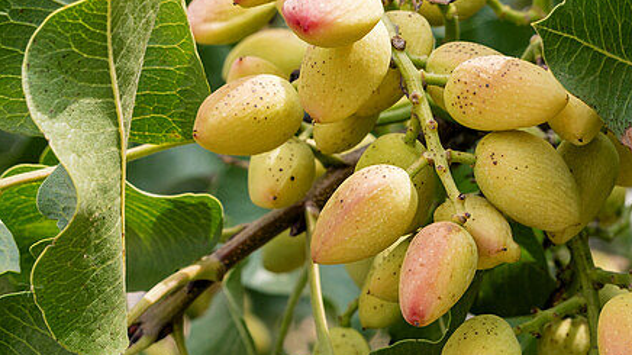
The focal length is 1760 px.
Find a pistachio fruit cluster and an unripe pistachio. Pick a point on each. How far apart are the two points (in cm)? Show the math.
Pistachio fruit cluster: at (466, 222), depth: about 31.0 cm
Unripe pistachio: at (502, 94), depth: about 30.4 cm
Offset across the image: about 2.3 cm
Depth offset = 31.0 - 30.4 = 0.6 cm
Distance = sqrt(offset across the image^2 + depth offset^2) = sqrt(2.3^2 + 0.6^2) = 2.4 cm
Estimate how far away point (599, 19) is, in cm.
30.7
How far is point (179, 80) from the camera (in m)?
0.327
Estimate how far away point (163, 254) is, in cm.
35.0
